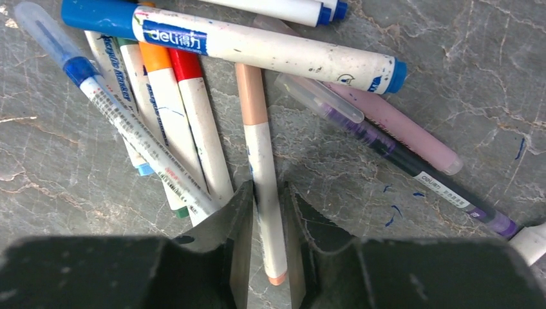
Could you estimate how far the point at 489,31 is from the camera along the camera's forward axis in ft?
0.408

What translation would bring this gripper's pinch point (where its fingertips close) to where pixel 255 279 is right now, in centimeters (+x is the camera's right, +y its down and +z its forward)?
(-0.8, 6.0, 2.1)

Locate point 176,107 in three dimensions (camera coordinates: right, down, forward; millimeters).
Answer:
(-47, -23, 136)

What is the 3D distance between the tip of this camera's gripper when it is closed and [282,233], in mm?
28

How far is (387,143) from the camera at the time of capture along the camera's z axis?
0.133 meters

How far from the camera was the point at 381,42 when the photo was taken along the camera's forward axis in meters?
0.130

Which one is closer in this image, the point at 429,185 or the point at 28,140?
the point at 429,185

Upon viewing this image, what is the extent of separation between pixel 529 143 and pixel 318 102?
0.106 metres

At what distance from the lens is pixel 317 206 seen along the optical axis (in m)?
0.154

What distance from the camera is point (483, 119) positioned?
134 mm

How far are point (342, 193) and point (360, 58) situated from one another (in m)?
0.072

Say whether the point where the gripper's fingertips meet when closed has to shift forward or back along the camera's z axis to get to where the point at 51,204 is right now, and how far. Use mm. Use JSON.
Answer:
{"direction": "forward", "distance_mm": 22}

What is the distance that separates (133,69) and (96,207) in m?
0.091

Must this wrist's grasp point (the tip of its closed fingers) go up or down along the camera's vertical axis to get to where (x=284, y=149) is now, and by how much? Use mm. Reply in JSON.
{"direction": "up", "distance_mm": 20}

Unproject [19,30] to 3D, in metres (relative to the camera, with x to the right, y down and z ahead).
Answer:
(-0.133, -0.066, 0.146)

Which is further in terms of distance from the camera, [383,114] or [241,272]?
[383,114]

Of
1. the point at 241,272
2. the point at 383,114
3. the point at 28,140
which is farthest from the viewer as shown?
the point at 28,140

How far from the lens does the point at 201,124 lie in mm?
139

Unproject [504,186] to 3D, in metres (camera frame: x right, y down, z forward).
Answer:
(0.119, 0.016, 0.141)

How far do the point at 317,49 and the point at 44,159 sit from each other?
16.9 centimetres

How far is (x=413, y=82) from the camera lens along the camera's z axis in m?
0.133

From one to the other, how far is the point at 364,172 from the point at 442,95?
0.171 feet

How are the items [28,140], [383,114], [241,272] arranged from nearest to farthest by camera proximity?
[241,272] < [383,114] < [28,140]

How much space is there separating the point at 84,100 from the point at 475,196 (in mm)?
211

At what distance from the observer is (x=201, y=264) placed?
0.045 m

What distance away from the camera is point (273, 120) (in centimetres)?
14.4
